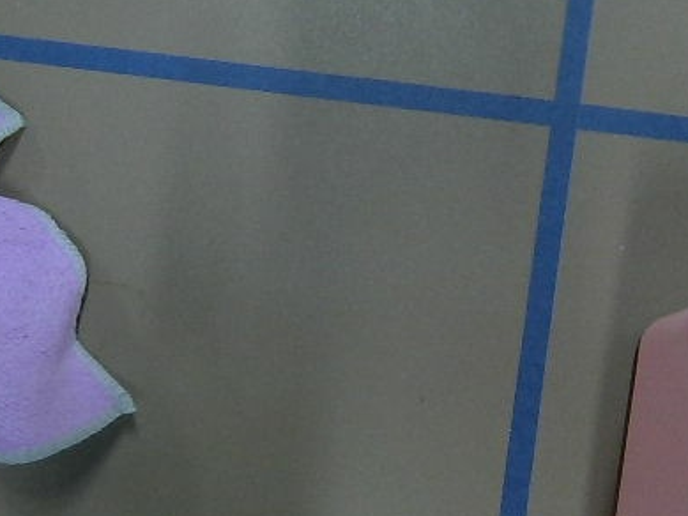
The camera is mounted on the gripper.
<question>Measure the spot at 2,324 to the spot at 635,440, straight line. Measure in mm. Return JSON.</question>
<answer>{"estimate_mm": 233}</answer>
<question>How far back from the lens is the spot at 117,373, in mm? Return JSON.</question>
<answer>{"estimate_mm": 317}</answer>
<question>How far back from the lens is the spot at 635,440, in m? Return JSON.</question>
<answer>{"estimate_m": 0.300}</answer>
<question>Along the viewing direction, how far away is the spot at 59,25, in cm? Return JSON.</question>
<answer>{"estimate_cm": 33.2}</answer>
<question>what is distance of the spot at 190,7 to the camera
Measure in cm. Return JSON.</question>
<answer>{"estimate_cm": 33.3}</answer>
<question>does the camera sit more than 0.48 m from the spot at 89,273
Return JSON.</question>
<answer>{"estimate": false}</answer>
